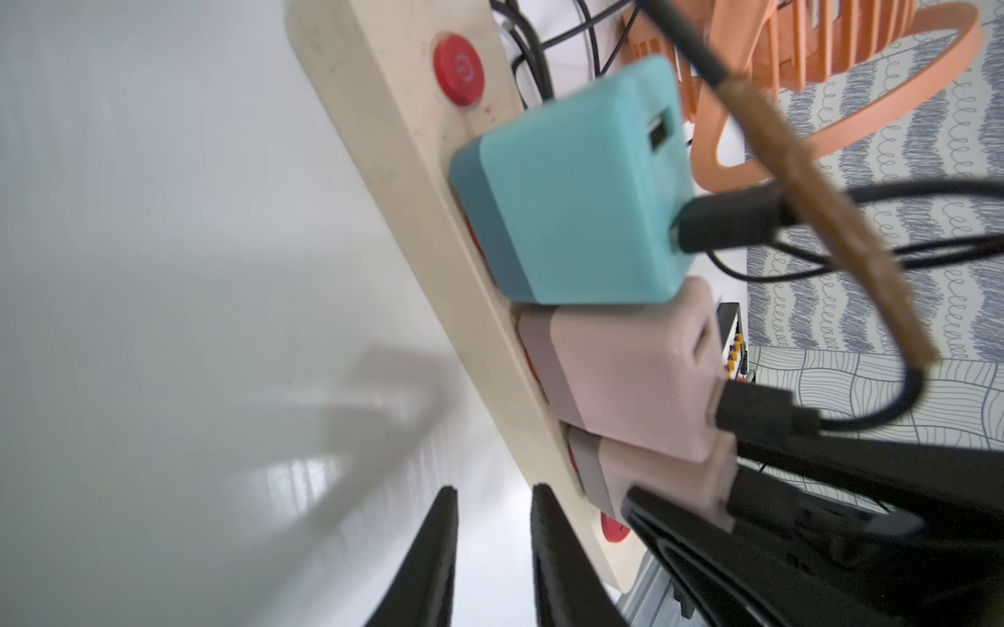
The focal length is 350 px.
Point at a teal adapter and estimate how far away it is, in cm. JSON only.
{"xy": [573, 186], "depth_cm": 6.4}
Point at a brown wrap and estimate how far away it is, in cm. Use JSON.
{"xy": [824, 207], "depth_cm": 5.1}
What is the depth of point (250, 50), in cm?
8.1
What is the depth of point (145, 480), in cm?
6.9
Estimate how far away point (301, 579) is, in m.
0.090
